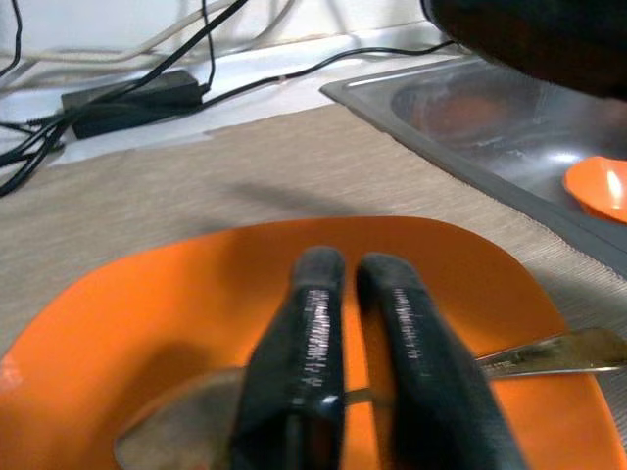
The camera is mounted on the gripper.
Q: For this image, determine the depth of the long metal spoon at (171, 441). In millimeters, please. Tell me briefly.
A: The depth of the long metal spoon at (171, 441) is 125 millimeters.
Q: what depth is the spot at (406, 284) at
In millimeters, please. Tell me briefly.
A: The range from the camera to the spot at (406, 284) is 79 millimeters.
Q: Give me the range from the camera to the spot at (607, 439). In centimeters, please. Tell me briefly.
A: The camera is separated from the spot at (607, 439) by 13.0 centimeters.
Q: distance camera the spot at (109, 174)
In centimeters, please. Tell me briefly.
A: In camera coordinates, the spot at (109, 174) has a depth of 32.3 centimeters.
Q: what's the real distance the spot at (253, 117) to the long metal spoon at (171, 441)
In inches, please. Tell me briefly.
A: Going straight from the spot at (253, 117) to the long metal spoon at (171, 441) covers 13.3 inches.
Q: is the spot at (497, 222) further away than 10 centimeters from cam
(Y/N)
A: Y
